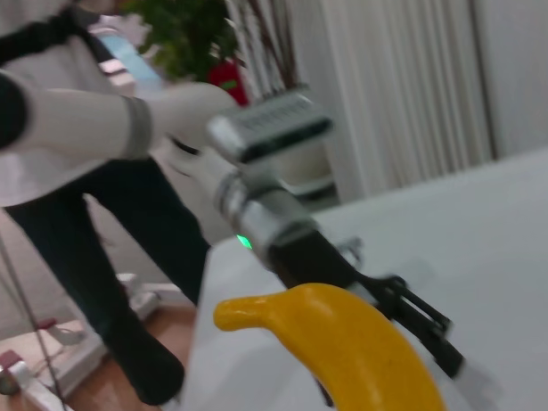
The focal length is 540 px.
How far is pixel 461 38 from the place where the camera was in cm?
184.2

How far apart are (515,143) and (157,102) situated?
61.87 inches

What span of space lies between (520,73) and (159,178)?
42.99 inches

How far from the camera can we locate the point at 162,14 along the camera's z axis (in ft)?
11.957

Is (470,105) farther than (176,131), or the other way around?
(470,105)

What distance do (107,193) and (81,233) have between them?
0.115m

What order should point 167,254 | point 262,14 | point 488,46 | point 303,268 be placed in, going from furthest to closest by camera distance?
1. point 262,14
2. point 488,46
3. point 167,254
4. point 303,268

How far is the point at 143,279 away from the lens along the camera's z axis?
245.1cm

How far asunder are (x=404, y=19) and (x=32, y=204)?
1286 millimetres

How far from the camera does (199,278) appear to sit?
1.421 m

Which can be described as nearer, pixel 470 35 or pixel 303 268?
pixel 303 268

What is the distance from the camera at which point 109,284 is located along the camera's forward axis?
138.9 centimetres

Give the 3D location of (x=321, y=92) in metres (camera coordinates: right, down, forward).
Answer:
(0.187, -0.449, 2.134)

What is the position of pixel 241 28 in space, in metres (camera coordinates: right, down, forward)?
(-0.162, -0.894, 2.743)

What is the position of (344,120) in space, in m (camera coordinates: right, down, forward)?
(0.260, -0.313, 1.988)

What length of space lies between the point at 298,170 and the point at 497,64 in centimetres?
102.7

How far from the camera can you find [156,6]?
11.904 feet

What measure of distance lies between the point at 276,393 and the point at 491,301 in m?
0.211

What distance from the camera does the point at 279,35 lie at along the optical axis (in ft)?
8.625

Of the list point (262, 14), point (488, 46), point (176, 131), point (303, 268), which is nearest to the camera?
point (303, 268)

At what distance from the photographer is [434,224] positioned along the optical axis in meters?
0.646

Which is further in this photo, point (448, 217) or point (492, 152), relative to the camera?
point (492, 152)

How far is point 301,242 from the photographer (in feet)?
1.447
